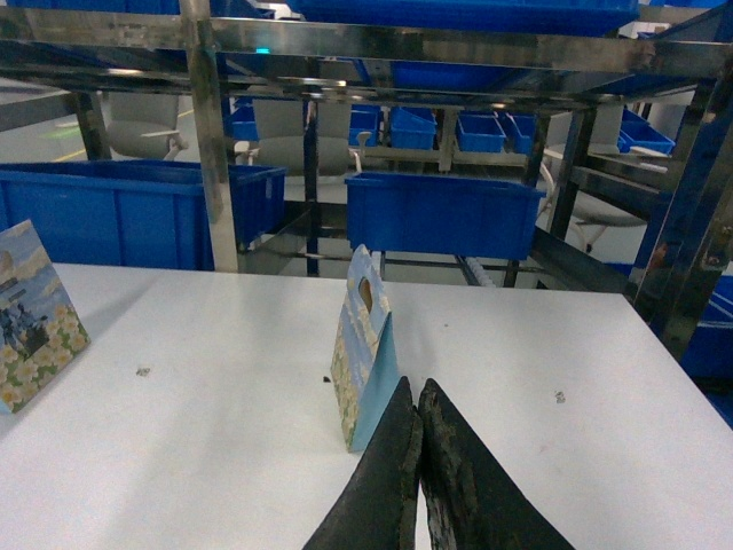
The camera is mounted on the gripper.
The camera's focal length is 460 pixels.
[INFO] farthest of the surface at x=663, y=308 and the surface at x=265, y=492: The surface at x=663, y=308.
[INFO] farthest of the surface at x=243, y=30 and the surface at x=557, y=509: The surface at x=243, y=30.
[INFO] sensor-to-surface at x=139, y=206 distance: 75.9 cm.
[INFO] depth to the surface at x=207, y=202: 66.7 cm.
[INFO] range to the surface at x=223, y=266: 71.8 cm.
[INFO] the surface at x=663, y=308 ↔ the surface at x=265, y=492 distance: 68.3 cm.
